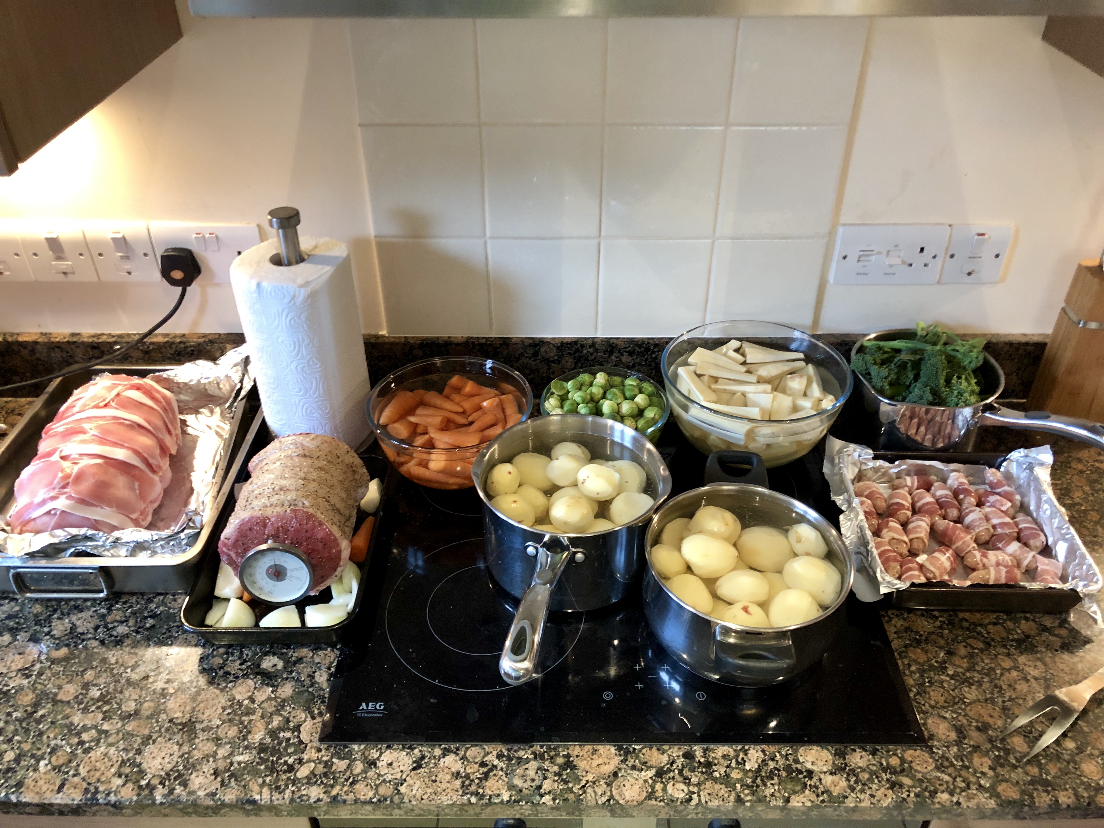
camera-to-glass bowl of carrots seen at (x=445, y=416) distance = 1.3 meters
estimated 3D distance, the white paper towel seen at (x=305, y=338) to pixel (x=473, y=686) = 0.4 meters
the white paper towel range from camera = 1.2 meters
